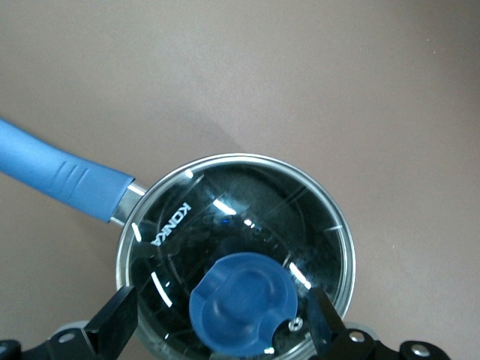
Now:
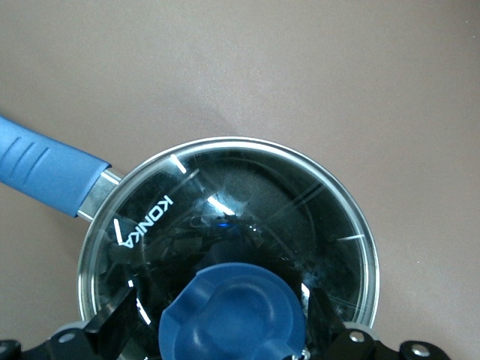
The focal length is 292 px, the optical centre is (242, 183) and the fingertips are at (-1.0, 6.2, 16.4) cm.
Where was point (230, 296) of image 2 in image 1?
[240, 278]
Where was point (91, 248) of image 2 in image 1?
[127, 248]
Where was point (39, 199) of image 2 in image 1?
[81, 209]
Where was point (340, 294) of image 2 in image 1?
[324, 274]
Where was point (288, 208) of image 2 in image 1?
[281, 205]
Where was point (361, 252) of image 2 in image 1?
[340, 240]
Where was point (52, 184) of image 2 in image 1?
[91, 197]
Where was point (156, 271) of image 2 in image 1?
[178, 262]
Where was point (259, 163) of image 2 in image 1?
[257, 172]
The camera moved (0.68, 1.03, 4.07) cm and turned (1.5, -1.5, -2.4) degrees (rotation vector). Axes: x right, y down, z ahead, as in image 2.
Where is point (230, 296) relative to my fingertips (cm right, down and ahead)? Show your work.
Match in image 1: (240, 278)
Lens distortion: small, but the shift is too small to rely on once the turn is undone
Depth ≈ 13.0 cm
Right of the camera = (x − centre x) × depth ÷ focal length = (230 − 242) × 13.0 ÷ 292 = -0.5 cm
Down from the camera = (y − centre y) × depth ÷ focal length = (296 − 183) × 13.0 ÷ 292 = 5.0 cm
From the fingertips = (right, down, depth) − fingertips = (-0.5, 5.0, 13.0) − (-1.0, 6.2, 16.4) = (0.5, -1.2, -3.4) cm
Would the fingertips close on that exact spot? maybe
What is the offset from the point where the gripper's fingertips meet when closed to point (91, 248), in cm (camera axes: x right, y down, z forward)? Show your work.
Match in image 1: (127, 248)
Lens distortion: small
With the camera's turn undone = (127, 248) rotated by (-1.5, 1.5, 2.4) degrees = (132, 251)
Disparity in x = 132 − 91 = 41 px
Pixels from centre = 132 − 242 = -110 px
Depth = (focal length × move right − pixels from centre × move ahead) ÷ disparity = (292 × 0.68 − (-110) × 4.07) ÷ 41 = (198.56 − (-447.7)) ÷ 41 = 646.26 ÷ 41 = 15.8 cm
Right of the camera = (x − centre x) × depth ÷ focal length = (91 − 242) × 15.8 ÷ 292 = -8.2 cm
Down from the camera = (y − centre y) × depth ÷ focal length = (248 − 183) × 15.8 ÷ 292 = 3.5 cm
From the fingertips = (right, down, depth) − fingertips = (-8.2, 3.5, 15.8) − (-1.0, 6.2, 16.4) = (-7.2, -2.7, -0.6) cm
Would the fingertips close on that exact spot? no
